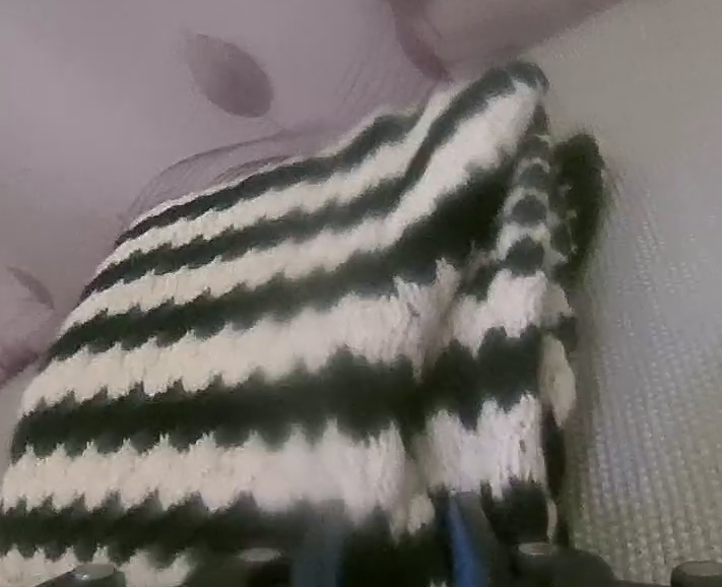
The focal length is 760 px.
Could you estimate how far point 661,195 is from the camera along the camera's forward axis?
259 mm

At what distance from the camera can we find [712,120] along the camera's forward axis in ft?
0.908

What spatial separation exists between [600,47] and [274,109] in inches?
9.93

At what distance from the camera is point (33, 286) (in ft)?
2.184

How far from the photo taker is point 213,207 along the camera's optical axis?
0.268 meters

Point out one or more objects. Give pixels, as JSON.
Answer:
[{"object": "garment", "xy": [285, 323]}]

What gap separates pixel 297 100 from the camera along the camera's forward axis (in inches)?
21.91

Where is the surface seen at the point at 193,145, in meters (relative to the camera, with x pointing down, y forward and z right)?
(-0.118, 0.587, -0.133)

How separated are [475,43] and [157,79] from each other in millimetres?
241

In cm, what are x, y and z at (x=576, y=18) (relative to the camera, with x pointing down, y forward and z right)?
(-18.9, 47.9, 14.3)

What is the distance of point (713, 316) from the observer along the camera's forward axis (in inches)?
7.61

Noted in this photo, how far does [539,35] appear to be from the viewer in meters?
0.490

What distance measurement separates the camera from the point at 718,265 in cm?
20.9
